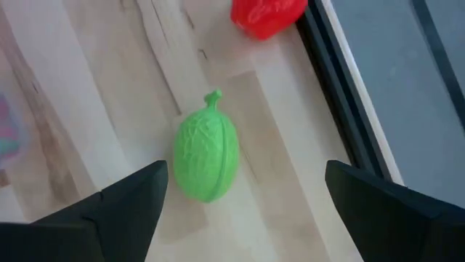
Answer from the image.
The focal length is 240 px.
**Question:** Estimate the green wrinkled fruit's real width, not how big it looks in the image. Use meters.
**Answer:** 0.045 m

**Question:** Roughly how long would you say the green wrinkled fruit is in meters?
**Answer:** 0.079 m

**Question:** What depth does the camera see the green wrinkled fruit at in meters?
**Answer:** 0.162 m

